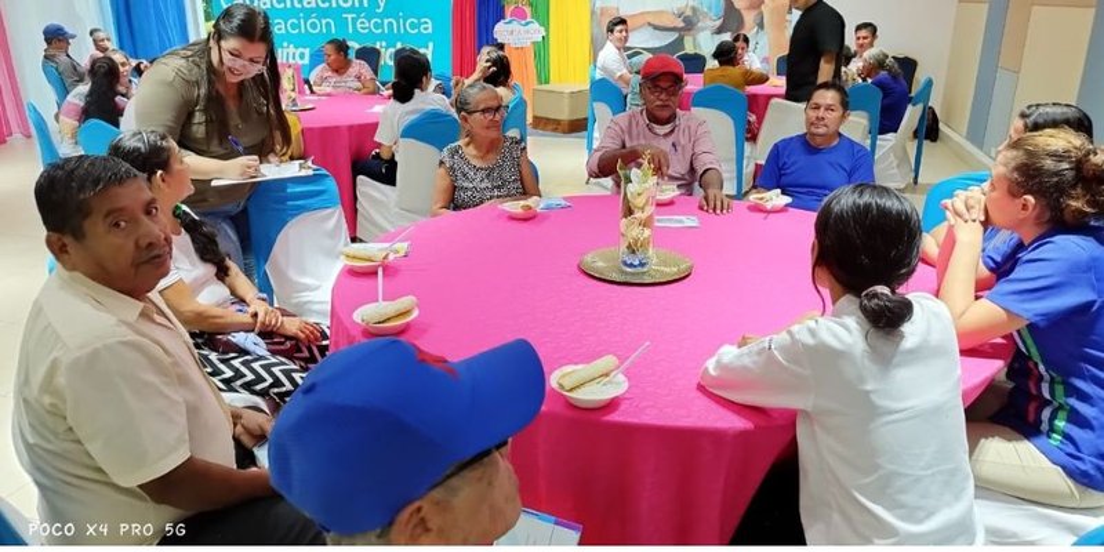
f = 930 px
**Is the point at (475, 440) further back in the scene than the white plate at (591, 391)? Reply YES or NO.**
NO

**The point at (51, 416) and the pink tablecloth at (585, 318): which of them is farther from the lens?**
pink tablecloth at (585, 318)

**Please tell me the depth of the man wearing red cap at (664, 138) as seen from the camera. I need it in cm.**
366.6

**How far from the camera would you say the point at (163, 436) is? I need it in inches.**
62.4

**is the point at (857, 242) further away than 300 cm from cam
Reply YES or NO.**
NO

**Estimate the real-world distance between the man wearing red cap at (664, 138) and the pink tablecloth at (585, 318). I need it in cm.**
173.1

